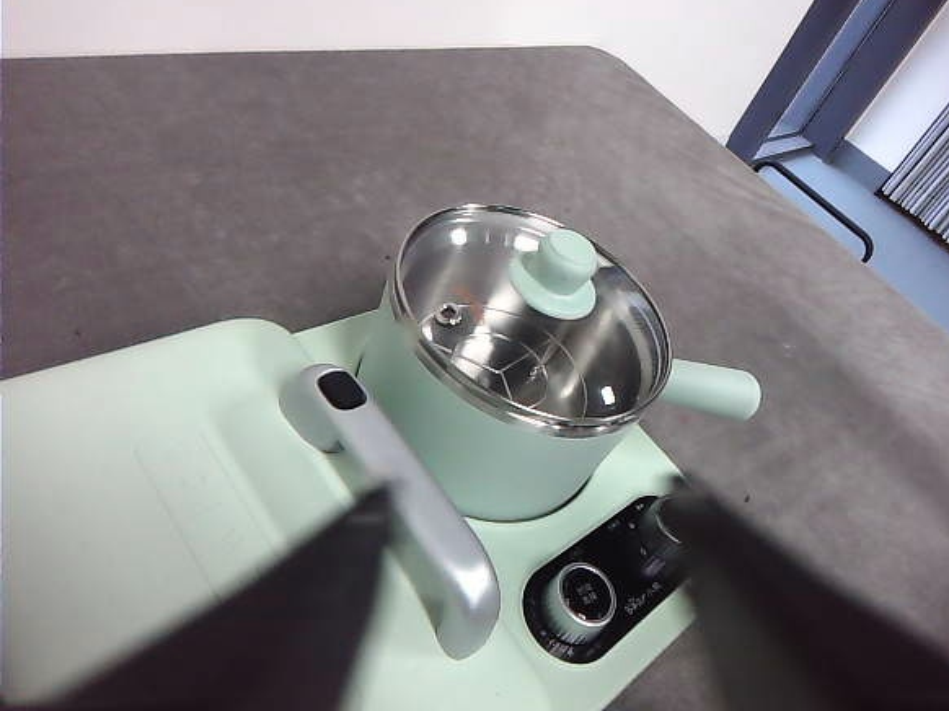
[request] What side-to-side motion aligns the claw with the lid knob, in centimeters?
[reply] 0.8 centimeters to the right.
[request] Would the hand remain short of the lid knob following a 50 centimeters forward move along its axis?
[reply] no
